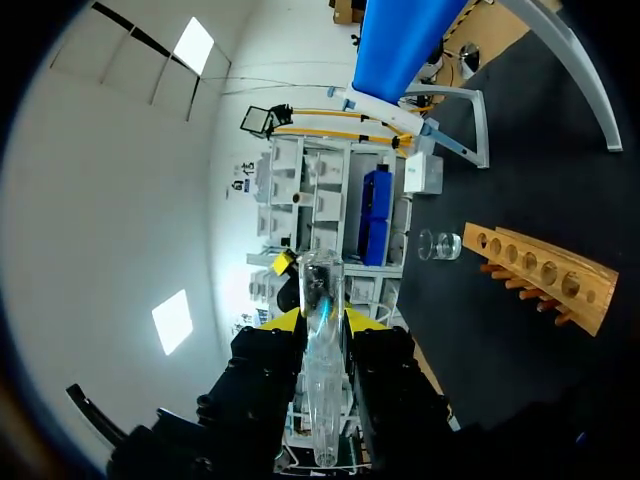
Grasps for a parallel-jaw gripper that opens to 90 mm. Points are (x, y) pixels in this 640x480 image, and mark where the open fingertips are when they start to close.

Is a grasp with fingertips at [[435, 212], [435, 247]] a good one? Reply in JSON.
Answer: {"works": false, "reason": "finger_hits_object"}

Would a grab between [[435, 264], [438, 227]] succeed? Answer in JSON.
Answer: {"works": true}

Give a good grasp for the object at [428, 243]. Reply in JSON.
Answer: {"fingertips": [[434, 265], [437, 226]]}

